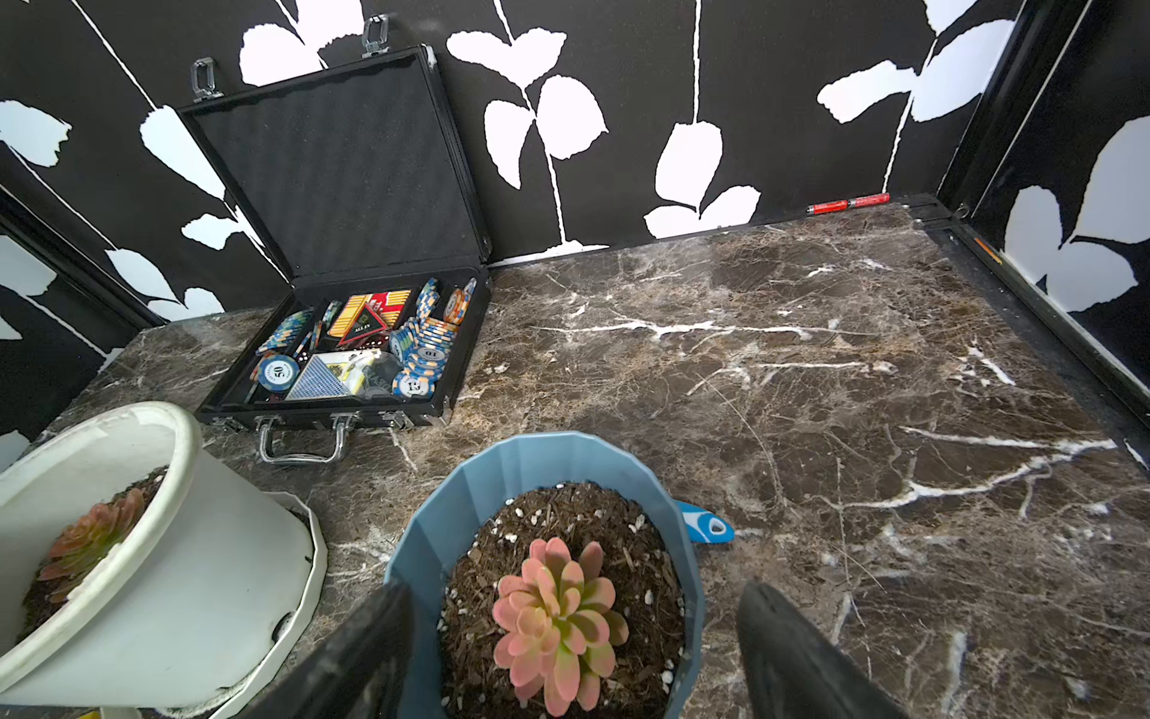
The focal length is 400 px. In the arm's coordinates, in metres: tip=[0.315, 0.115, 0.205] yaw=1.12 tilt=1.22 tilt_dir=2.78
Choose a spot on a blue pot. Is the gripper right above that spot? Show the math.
Blue pot: pixel (529, 462)
Spot straight below the gripper: (631, 677)
Error right in the image: about -0.045 m
Error up in the image: about 0.089 m
Image right, in the arm's axes = (cos(yaw), sin(yaw)) = (cos(1.12), sin(1.12)) = (0.436, 0.900)
Image up, in the arm's axes = (-sin(yaw), cos(yaw)) = (-0.900, 0.436)
Move = error right * image right + error up * image up = -0.045 * (0.436, 0.900) + 0.089 * (-0.900, 0.436) = (-0.100, -0.002) m
New position = tip + move = (0.315, 0.115) + (-0.100, -0.002) = (0.215, 0.113) m
Distance to move = sqrt((-0.100)^2 + (-0.002)^2) = 0.100 m
Lined up (within 0.02 m)? 0.100 >= 0.02, so no
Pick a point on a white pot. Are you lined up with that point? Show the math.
White pot: pixel (165, 625)
Spot straight below the gripper: (631, 677)
Error right in the image: about -0.257 m
Error up in the image: about 0.027 m
Image right, in the arm's axes = (cos(yaw), sin(yaw)) = (cos(1.12), sin(1.12)) = (0.436, 0.900)
Image up, in the arm's axes = (-sin(yaw), cos(yaw)) = (-0.900, 0.436)
Move = error right * image right + error up * image up = -0.257 * (0.436, 0.900) + 0.027 * (-0.900, 0.436) = (-0.136, -0.220) m
New position = tip + move = (0.315, 0.115) + (-0.136, -0.220) = (0.179, -0.105) m
Distance to move = sqrt((-0.136)^2 + (-0.220)^2) = 0.259 m
Lined up (within 0.02 m)? 0.259 >= 0.02, so no
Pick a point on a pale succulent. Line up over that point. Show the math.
Pale succulent: pixel (557, 618)
Spot straight below the gripper: (631, 677)
Error right in the image: about -0.029 m
Error up in the image: about 0.019 m
Image right, in the arm's axes = (cos(yaw), sin(yaw)) = (cos(1.12), sin(1.12)) = (0.436, 0.900)
Image up, in the arm's axes = (-sin(yaw), cos(yaw)) = (-0.900, 0.436)
Move = error right * image right + error up * image up = -0.029 * (0.436, 0.900) + 0.019 * (-0.900, 0.436) = (-0.030, -0.018) m
New position = tip + move = (0.315, 0.115) + (-0.030, -0.018) = (0.285, 0.097) m
Distance to move = sqrt((-0.030)^2 + (-0.018)^2) = 0.035 m
Lined up to begin with (within 0.02 m)? 0.035 >= 0.02, so no
